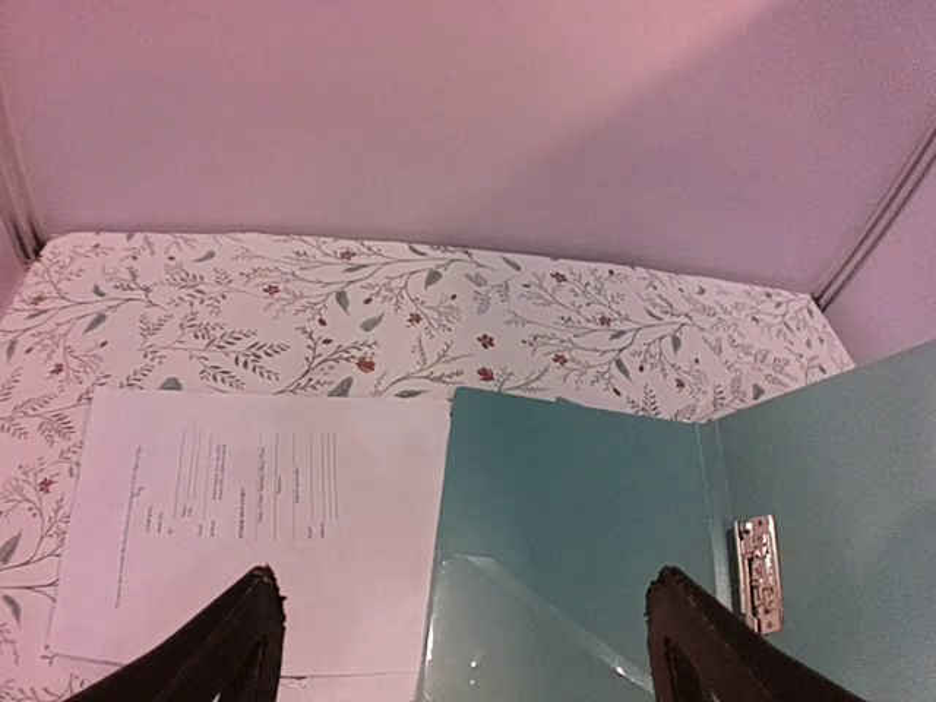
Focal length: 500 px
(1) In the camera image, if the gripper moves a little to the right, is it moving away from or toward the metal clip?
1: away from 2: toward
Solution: 2
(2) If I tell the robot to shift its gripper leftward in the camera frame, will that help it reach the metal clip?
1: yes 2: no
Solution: 2
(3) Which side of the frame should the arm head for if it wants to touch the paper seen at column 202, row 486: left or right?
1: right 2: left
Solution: 2
